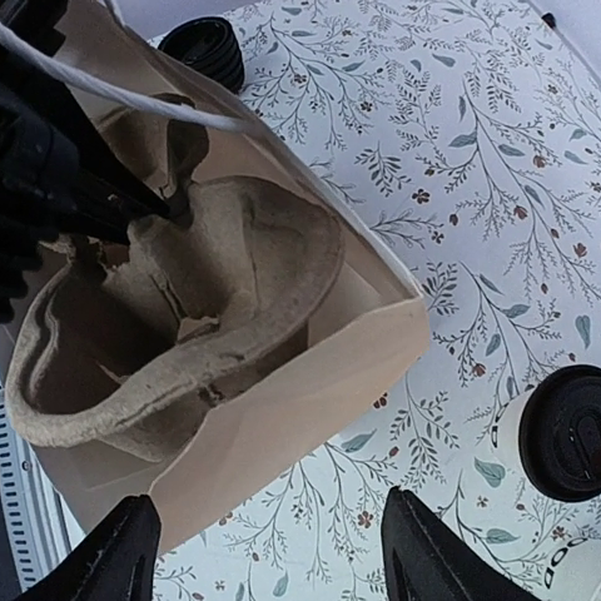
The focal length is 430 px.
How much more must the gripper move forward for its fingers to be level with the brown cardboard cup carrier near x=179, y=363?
The fingertips would come level with the brown cardboard cup carrier near x=179, y=363 after a forward move of 1.0 cm.

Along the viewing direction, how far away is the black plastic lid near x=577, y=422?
The depth at the black plastic lid near x=577, y=422 is 20.1 cm.

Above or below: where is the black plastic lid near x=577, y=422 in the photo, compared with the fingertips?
The black plastic lid near x=577, y=422 appears above the fingertips in the photo.

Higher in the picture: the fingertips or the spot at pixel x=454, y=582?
The fingertips are higher in the picture.

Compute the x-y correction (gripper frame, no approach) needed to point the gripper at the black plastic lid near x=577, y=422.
In gripper coordinates, pointing the fingers straight at the black plastic lid near x=577, y=422 calls for a shift of 19.1 cm to the right and 6.7 cm down.

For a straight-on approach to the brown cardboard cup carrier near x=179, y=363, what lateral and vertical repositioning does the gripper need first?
For a straight-on approach to the brown cardboard cup carrier near x=179, y=363, shift the end effector 1.8 cm to the left and 3.8 cm up.

